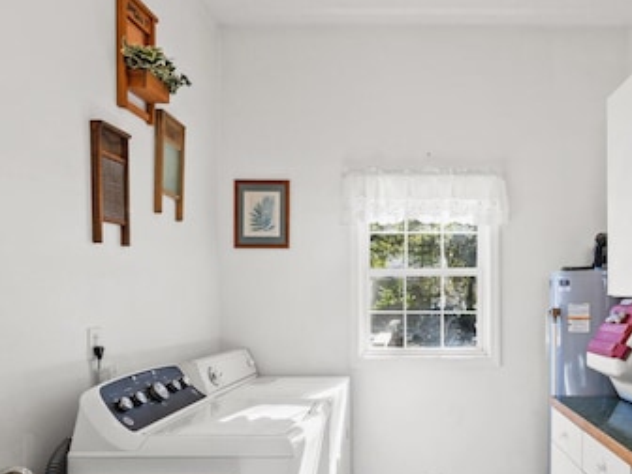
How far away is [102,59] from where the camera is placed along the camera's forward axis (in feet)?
7.54

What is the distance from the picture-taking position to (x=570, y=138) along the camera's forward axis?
3167 mm

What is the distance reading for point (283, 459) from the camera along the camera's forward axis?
1721mm

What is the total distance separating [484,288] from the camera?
326 centimetres

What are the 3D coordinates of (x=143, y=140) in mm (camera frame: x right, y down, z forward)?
(-697, -398, 2617)

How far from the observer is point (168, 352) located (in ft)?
8.96

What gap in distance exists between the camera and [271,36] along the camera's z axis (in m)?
3.52

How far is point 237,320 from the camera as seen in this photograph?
341 cm

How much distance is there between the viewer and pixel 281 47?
3.51 meters

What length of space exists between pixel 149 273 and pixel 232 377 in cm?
67

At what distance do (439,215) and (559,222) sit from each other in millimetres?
707

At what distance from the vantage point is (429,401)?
3189mm

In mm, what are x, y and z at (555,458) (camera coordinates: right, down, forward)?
(1074, 994, 2342)

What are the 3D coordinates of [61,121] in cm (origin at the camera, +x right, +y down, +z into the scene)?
(-79, -36, 203)

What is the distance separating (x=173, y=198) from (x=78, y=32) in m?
0.89

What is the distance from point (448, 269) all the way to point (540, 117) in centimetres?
105

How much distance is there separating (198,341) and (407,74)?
6.23 ft

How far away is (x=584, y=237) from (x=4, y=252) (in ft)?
9.04
